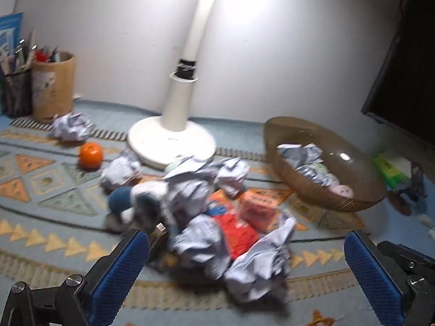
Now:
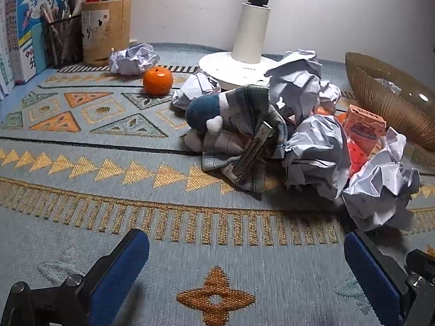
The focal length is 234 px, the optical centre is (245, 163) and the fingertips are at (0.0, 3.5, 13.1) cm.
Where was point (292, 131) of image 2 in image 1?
[181, 230]
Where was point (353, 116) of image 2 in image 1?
[247, 203]
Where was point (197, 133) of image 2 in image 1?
[116, 218]
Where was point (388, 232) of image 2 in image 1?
[270, 300]
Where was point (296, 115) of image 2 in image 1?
[186, 215]
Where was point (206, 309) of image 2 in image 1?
out of view
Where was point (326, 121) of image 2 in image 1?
[206, 224]
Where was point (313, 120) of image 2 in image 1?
[197, 222]
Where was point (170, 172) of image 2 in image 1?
[98, 249]
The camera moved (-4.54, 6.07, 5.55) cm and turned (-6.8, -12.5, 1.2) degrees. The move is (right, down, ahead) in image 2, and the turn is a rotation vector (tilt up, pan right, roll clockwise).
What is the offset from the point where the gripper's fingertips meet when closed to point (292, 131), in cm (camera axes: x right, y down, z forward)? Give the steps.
Same point in image 1: (181, 230)
Lens distortion: small
Without the rotation = (181, 230) rotated by (6.8, 12.5, -1.2) degrees = (236, 200)
Shift in y = 200 - 131 = 69 px
Pixels from centre = 200 - 163 = 37 px
Depth = (focal length · move down - pixels from centre · move ahead) / shift = (234 · 6.07 - 37 · 5.55) / 69 = (1420.38 - 205.35) / 69 = 1215.03 / 69 = 17.6 cm
Right of the camera = (x - centre x) · depth / focal length = (292 - 245) · 17.6 / 234 = 3.5 cm
Down from the camera = (y - centre y) · depth / focal length = (131 - 163) · 17.6 / 234 = -2.4 cm
Offset = (right, down, depth) - fingertips = (3.5, -2.4, 17.6) - (0.0, 3.5, 13.1) = (3.5, -5.9, 4.5) cm
If I closed now, would that point be between the fingertips? no
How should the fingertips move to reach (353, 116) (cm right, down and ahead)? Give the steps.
Same point in image 1: (247, 203)
Lens distortion: too large to triangulate
Estimated depth ≈ 21.0 cm
Right of the camera ≈ 10.7 cm
Down from the camera ≈ -4.6 cm
Offset = (right, down, depth) - fingertips = (10.7, -4.6, 21.0) - (0.0, 3.5, 13.1) = (10.7, -8.1, 7.9) cm
If I closed now, would that point be between the fingertips? no
